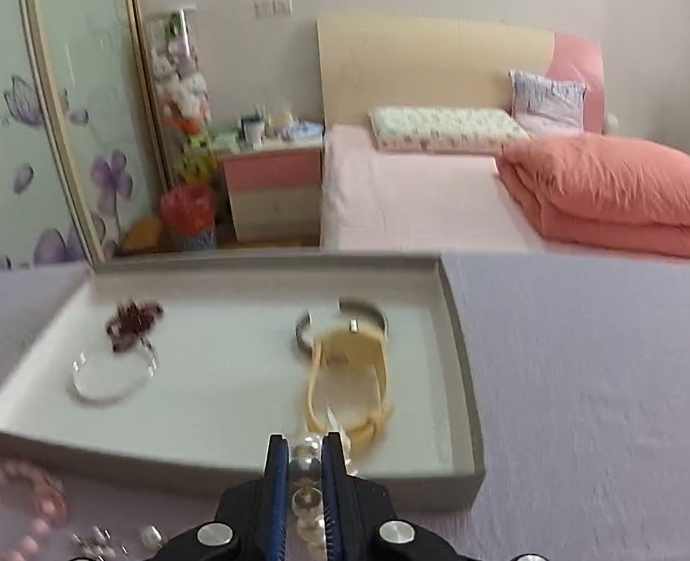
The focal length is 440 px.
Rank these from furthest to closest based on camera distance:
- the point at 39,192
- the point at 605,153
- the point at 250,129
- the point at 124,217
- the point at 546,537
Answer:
the point at 250,129 > the point at 124,217 > the point at 39,192 > the point at 605,153 > the point at 546,537

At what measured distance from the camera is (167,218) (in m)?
1.891

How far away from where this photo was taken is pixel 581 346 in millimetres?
309

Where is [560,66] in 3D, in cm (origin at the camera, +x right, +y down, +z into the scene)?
(112.6, -113.1, 190.0)

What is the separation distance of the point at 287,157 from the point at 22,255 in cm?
117.3

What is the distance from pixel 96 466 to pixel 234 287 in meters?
0.206

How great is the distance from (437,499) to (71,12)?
6.343ft

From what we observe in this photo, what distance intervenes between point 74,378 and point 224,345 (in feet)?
0.405

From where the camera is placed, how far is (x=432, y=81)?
1977 mm

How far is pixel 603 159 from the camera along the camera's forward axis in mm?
1052

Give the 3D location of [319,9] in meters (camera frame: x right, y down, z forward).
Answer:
(-0.089, -1.324, 1.855)

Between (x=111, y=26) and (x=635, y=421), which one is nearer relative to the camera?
(x=635, y=421)

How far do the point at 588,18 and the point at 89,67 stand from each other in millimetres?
2421

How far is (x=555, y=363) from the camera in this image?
294 mm

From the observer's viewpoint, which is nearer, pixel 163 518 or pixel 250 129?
pixel 163 518

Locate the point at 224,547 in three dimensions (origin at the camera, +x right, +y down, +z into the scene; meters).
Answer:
(-0.020, 0.046, 0.064)

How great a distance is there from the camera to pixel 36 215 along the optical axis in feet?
3.923

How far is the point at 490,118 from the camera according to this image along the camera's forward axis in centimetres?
186.9

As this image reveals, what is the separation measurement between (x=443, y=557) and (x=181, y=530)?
183mm

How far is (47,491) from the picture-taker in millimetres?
193

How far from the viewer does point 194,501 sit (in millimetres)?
207

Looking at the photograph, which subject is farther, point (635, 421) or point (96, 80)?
point (96, 80)

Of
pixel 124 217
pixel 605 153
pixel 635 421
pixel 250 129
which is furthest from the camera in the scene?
pixel 250 129
